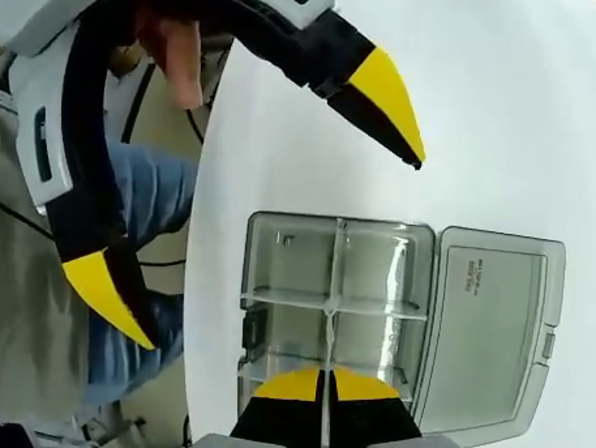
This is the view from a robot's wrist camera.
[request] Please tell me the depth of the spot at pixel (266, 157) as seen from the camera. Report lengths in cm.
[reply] About 22.7 cm
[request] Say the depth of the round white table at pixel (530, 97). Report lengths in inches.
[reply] About 7.1 in
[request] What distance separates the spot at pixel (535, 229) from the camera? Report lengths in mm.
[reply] About 167 mm
